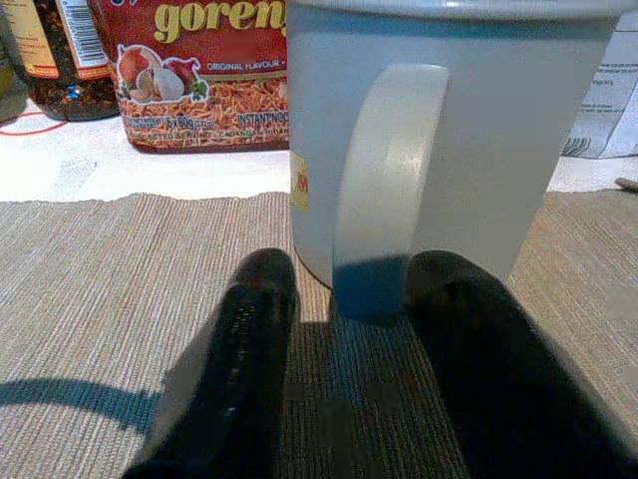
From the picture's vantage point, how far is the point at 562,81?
0.275ft

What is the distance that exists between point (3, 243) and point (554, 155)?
176mm

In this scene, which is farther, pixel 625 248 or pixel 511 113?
pixel 625 248

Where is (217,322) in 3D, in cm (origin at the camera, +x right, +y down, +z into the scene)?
(-1.8, 1.6, 7.3)

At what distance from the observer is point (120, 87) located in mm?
193

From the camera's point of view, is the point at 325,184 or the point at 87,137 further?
the point at 87,137

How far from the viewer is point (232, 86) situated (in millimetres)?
191

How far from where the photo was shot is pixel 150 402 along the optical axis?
0.304ft

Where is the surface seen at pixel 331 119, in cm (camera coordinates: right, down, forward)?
(0.3, -2.7, 9.3)

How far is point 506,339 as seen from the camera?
0.219 feet

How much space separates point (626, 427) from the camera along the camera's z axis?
87mm

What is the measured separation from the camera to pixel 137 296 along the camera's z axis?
0.120 m

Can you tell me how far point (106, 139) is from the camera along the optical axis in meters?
0.226

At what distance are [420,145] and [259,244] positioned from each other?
83mm

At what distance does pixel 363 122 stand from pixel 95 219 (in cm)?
12.5

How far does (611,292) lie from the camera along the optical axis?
4.79 inches

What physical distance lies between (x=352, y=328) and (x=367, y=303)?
2.7 centimetres

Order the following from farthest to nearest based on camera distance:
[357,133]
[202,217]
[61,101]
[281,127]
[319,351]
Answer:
[61,101] → [281,127] → [202,217] → [319,351] → [357,133]

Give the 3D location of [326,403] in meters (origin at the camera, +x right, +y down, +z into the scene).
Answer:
(0.002, 0.038, 0.092)

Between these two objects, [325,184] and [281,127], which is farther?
[281,127]

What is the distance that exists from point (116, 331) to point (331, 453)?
0.066 meters

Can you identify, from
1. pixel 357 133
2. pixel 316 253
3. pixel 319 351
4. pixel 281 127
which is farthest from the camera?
pixel 281 127

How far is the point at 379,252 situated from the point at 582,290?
85mm
